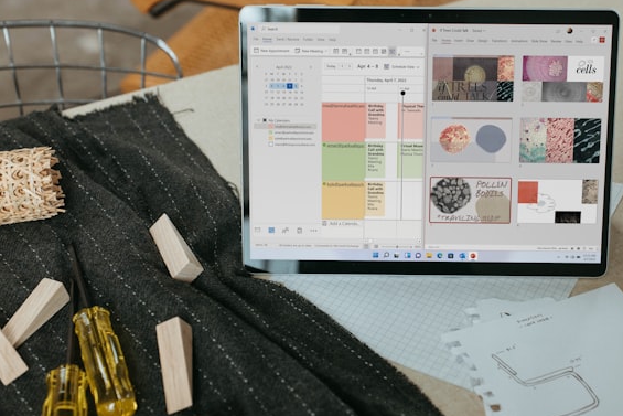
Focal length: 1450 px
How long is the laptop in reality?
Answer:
Approximately 26.5 cm.
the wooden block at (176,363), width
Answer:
2.2 cm or so.
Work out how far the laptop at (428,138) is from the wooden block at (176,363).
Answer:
The distance is about 24.2 cm.
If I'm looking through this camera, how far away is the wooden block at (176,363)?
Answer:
I'd say 98.2 cm.
